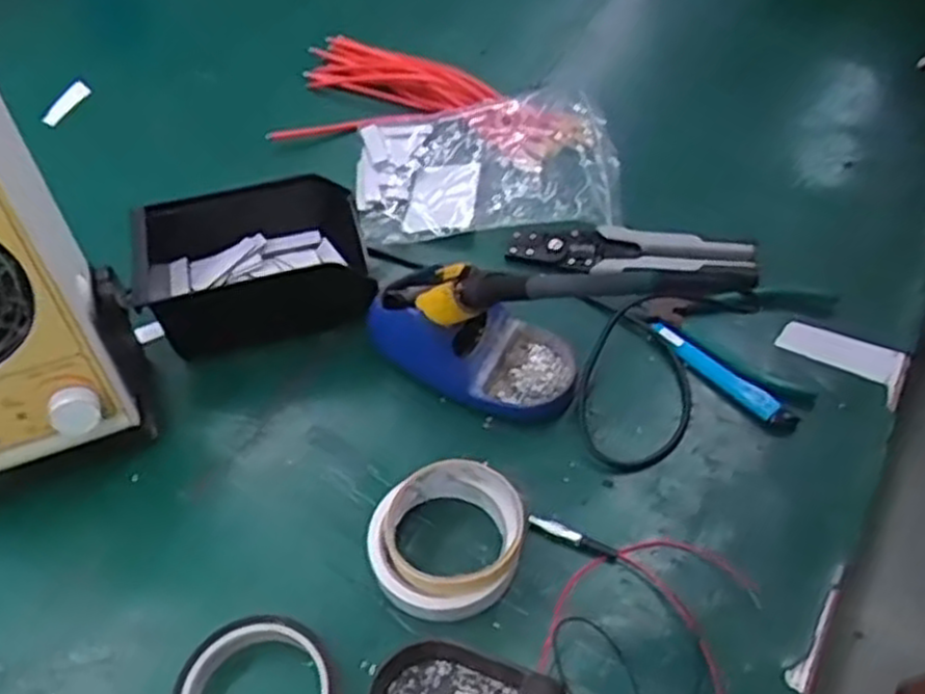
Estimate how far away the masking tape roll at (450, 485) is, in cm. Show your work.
Edges: (448, 458), (447, 621)
Real span across the view: about 10.1 cm
Span in the image = sqrt((448 - 447)^2 + (621 - 458)^2) = 163 px
Focal length: about 830 px
Distance from the camera = focal length * real span / span in the image = 830 * 10.1 / 163 = 51.4 cm
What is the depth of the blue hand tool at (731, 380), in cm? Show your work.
Edges: (649, 327), (794, 428)
Real span across the view: about 13.0 cm
Span in the image = sqrt((794 - 649)^2 + (428 - 327)^2) = 177 px
Distance from the camera = focal length * real span / span in the image = 830 * 13.0 / 177 = 61.0 cm
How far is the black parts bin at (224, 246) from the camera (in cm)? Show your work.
Edges: (132, 292), (362, 241)
Real span across the view: about 18.4 cm
Span in the image = sqrt((362 - 132)^2 + (292 - 241)^2) = 236 px
Distance from the camera = focal length * real span / span in the image = 830 * 18.4 / 236 = 64.7 cm
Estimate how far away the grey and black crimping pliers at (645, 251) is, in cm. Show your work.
Edges: (507, 248), (755, 248)
Real span across the view: about 20.1 cm
Span in the image = 755 - 507 = 248 px
Distance from the camera = focal length * real span / span in the image = 830 * 20.1 / 248 = 67.3 cm
